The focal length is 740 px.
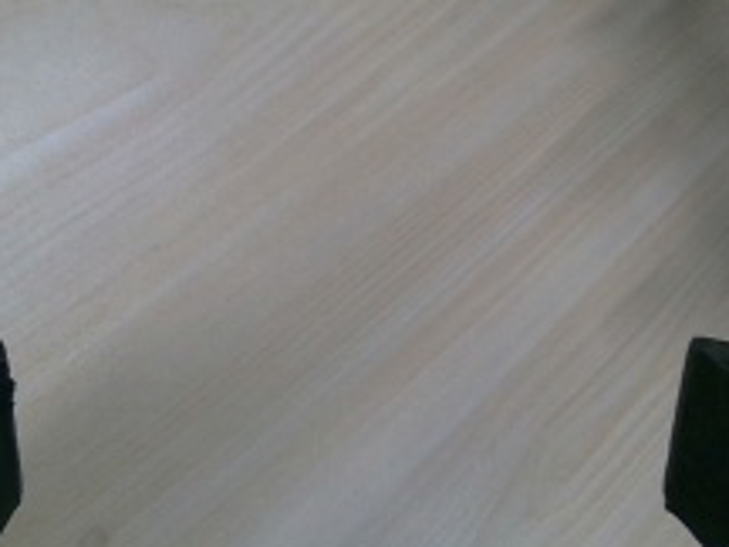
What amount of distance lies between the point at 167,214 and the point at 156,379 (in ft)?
0.131

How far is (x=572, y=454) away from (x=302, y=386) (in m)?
0.095

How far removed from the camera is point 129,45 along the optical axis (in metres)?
0.176

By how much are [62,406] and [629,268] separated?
0.616 feet

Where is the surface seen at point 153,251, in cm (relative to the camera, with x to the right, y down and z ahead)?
(-5.0, -0.5, 17.0)

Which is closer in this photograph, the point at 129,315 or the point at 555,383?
the point at 129,315

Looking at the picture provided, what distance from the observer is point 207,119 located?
7.23 inches

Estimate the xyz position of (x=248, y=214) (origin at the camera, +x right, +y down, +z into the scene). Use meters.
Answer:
(-0.030, -0.015, 0.185)

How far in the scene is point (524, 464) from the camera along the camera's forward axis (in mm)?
220

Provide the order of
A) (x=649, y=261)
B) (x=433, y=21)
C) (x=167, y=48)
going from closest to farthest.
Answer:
(x=167, y=48)
(x=433, y=21)
(x=649, y=261)

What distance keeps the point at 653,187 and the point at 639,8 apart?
65 mm

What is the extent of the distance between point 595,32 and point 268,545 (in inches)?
7.93

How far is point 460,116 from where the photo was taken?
228mm

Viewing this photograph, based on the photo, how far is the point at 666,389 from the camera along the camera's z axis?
25.7cm

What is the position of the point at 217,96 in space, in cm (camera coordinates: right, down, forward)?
(-3.8, -4.5, 18.6)

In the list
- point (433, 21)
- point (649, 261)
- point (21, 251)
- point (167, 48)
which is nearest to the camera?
point (21, 251)

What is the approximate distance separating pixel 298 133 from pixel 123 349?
0.244 ft

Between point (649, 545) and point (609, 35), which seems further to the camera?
point (609, 35)

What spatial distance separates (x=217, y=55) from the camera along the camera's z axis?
188mm

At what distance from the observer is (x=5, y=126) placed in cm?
15.7

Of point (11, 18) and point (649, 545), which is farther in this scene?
point (649, 545)

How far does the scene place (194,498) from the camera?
166 millimetres

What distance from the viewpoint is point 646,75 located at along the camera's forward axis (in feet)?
0.909
